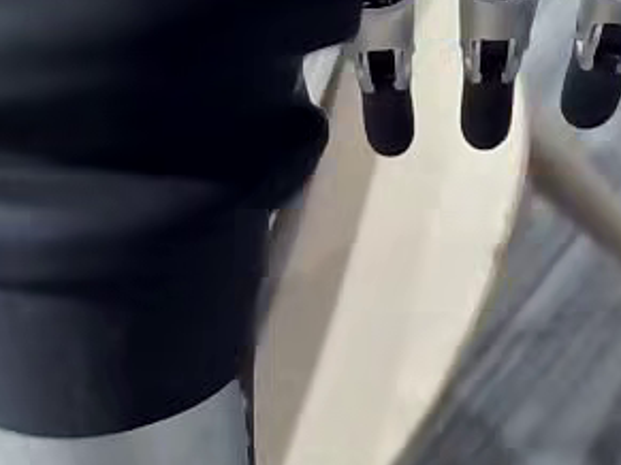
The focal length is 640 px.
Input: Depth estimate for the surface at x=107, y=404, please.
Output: Roughly 8.1 centimeters from the viewpoint.
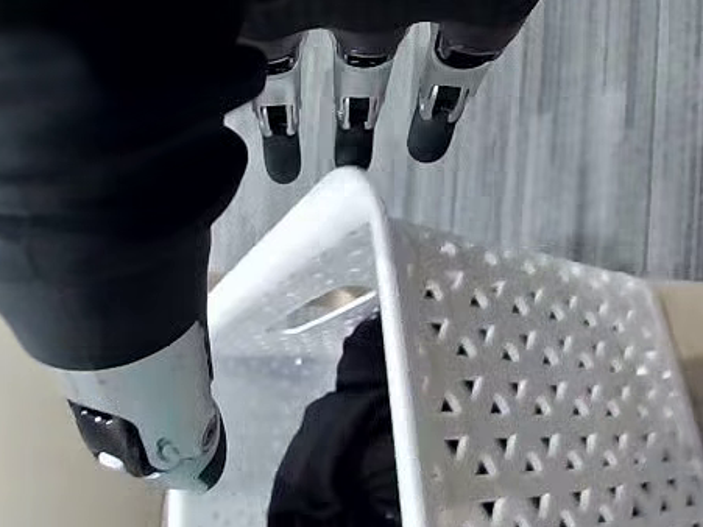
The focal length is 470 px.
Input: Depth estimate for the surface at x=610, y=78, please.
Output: Roughly 75.1 centimeters from the viewpoint.
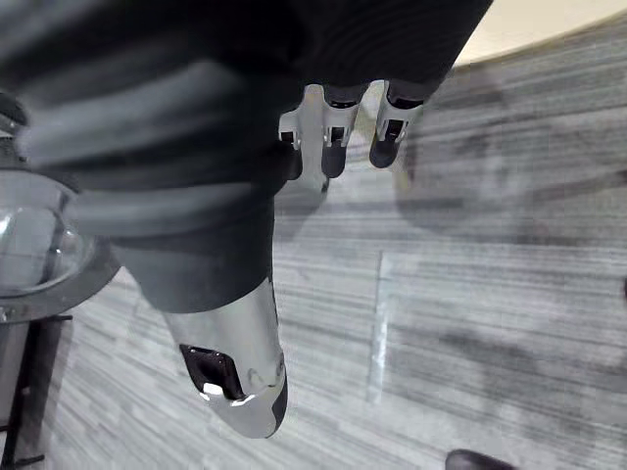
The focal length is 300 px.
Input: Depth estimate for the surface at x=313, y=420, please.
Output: Roughly 69.5 centimeters from the viewpoint.
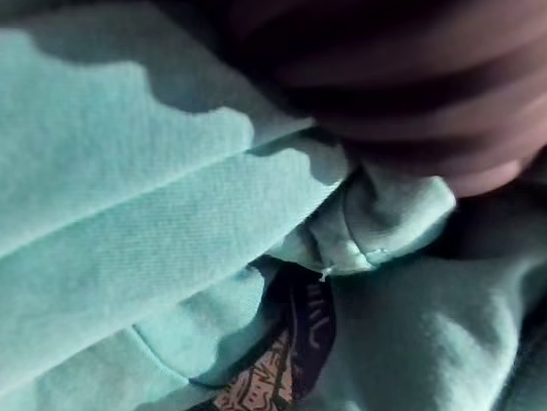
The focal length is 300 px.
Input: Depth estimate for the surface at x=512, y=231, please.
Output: Roughly 7.8 centimeters from the viewpoint.
